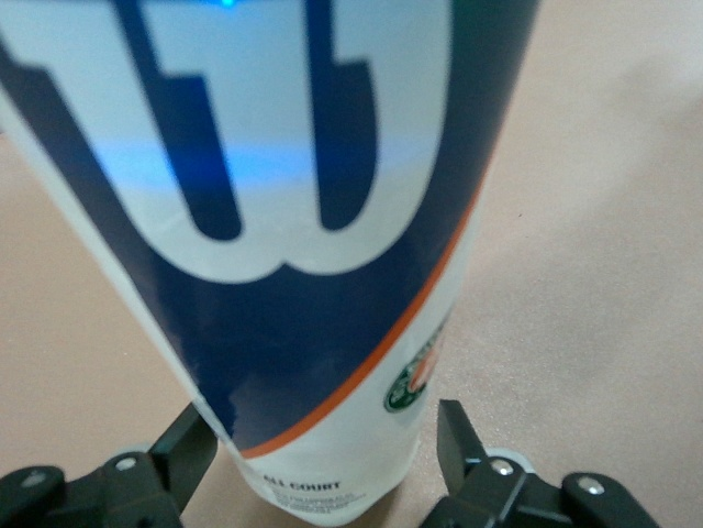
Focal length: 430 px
[INFO] the surface at (589, 264) ↔ the surface at (218, 109) distance: 26.1cm
[INFO] the surface at (450, 149) depth estimate: 7.7cm
[INFO] estimated depth of the surface at (436, 46): 6.5cm
